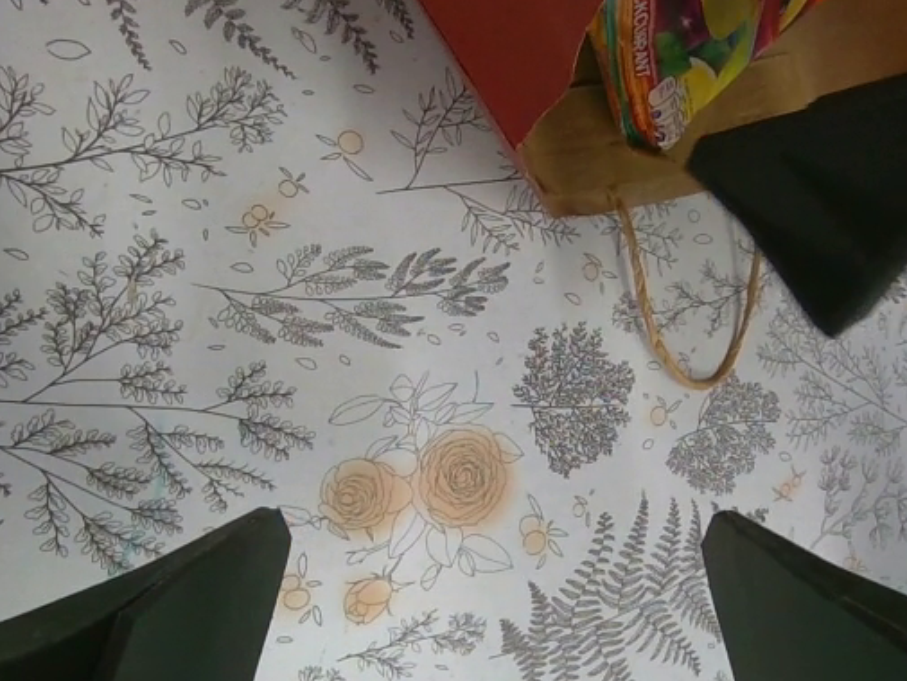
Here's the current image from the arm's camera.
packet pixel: (678,58)
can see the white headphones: false
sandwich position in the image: sandwich not found
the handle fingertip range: 20.4 centimeters
